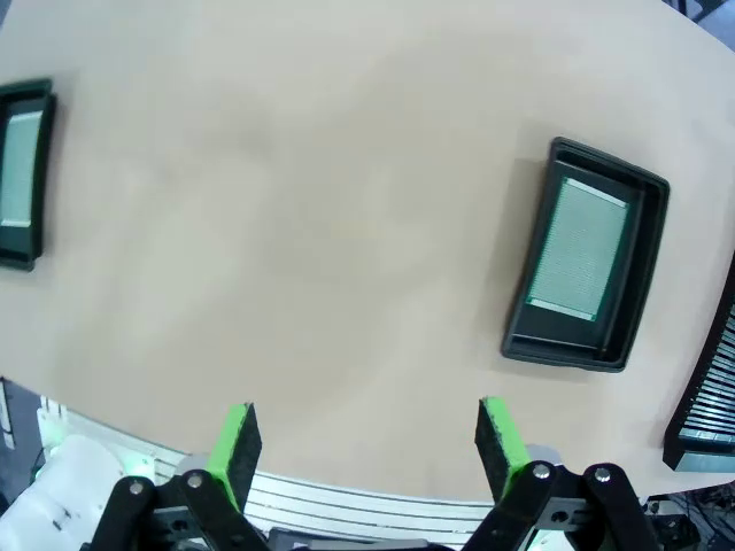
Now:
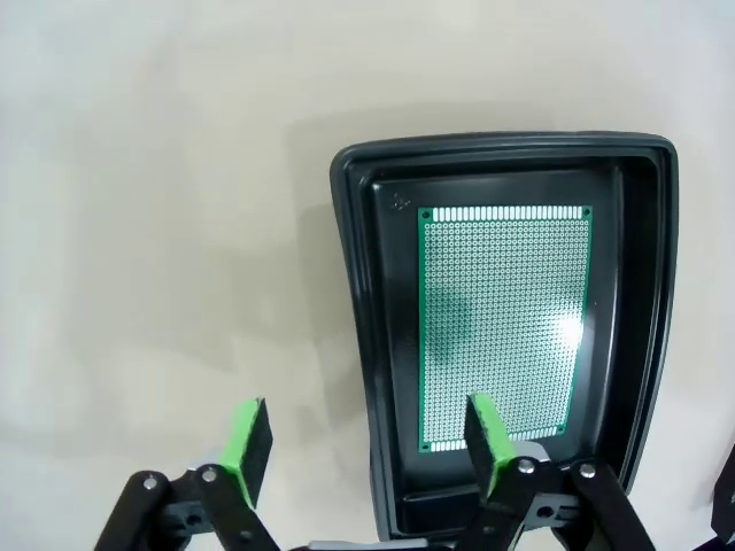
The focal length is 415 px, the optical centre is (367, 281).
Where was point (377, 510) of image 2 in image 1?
[507, 325]
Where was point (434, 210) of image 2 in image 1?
[569, 179]
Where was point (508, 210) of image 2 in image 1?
[596, 191]
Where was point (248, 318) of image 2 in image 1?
[469, 200]
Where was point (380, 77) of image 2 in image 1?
[559, 117]
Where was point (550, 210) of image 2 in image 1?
[612, 198]
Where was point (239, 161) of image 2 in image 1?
[493, 125]
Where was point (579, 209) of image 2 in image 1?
[623, 203]
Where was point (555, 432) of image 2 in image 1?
[589, 324]
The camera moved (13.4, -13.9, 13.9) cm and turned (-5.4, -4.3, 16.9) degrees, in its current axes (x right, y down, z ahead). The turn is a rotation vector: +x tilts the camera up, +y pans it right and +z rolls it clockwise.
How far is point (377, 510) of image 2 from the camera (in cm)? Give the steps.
Match in image 1: (507, 325)
Lens distortion: too large to triangulate
Estimated depth ~ 17.3 cm
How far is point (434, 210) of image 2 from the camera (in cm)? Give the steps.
Match in image 1: (569, 179)
Lens distortion: too large to triangulate
Estimated depth ~ 16.3 cm
